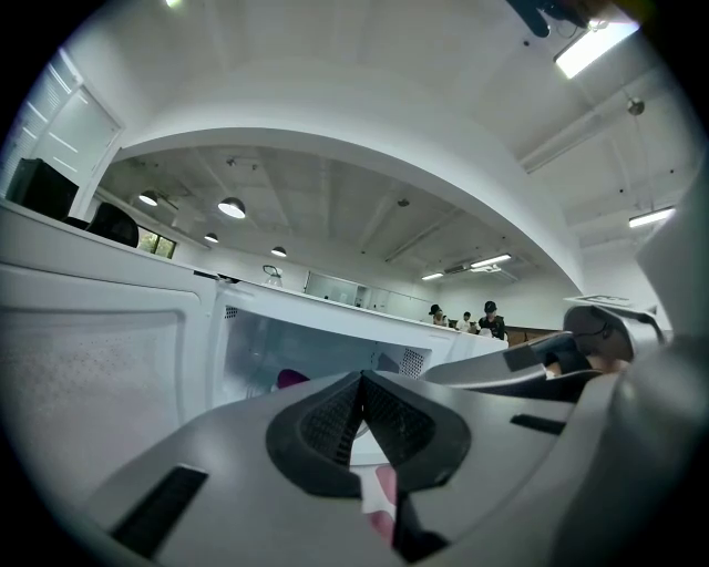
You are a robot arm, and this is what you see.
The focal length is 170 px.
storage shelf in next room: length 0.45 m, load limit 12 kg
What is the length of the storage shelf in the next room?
The storage shelf is 0.45 m long.
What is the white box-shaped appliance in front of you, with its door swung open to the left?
A microwave oven
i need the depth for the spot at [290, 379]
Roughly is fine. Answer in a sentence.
The depth of the spot at [290, 379] is 0.3 meters.
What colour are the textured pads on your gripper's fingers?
Black
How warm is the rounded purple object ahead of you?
I can't tell its temperature from a photo.
